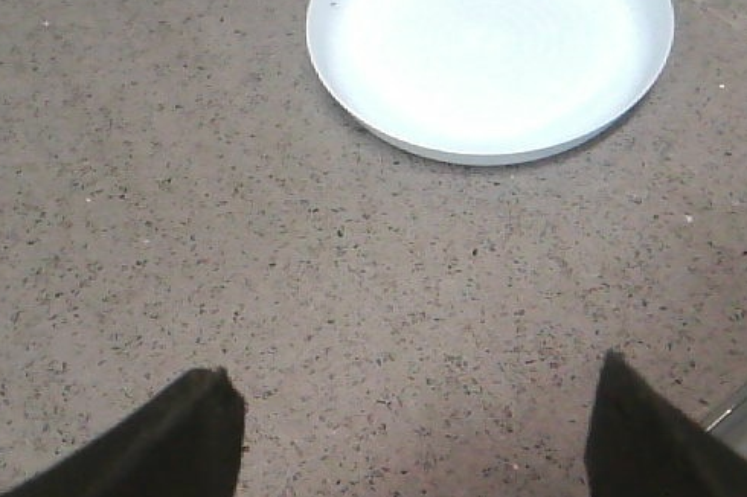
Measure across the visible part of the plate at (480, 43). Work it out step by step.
Actual size ≈ 17.8 cm
Edge pixels: (308, 44), (670, 44)
Apparent size = 670 - 308 = 362 px
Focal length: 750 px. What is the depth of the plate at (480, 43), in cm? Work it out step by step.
Distance from the camera = focal length * actual size / apparent size = 750 * 17.8 / 362 = 36.9 cm
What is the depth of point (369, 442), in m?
0.287
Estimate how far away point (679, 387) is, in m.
0.292
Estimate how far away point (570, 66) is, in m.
0.378
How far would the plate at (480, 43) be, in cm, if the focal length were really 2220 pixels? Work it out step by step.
Distance from the camera = focal length * actual size / apparent size = 2220 * 17.8 / 362 = 109.2 cm
